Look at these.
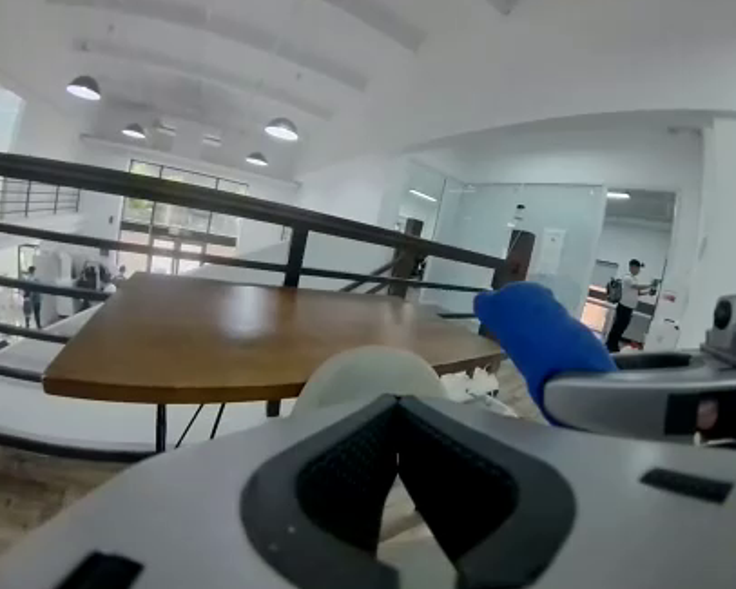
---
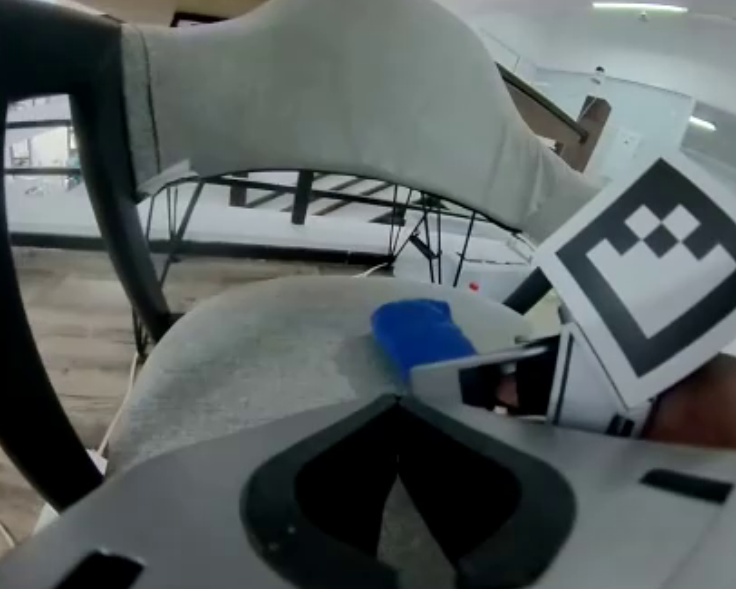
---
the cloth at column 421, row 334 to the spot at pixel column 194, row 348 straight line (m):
0.16
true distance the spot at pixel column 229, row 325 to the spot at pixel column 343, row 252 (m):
0.95
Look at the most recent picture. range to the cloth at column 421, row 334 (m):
0.19
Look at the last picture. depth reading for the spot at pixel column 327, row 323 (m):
0.23
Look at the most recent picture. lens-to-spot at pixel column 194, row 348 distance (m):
0.18
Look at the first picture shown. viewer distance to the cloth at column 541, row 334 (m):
0.13
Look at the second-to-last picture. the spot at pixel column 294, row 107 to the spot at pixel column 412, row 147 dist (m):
2.75
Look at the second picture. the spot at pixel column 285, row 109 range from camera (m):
0.24
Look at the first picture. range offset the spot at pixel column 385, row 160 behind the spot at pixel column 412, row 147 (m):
0.51
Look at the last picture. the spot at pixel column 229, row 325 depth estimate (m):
0.20
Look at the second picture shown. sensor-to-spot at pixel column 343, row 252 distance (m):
1.13
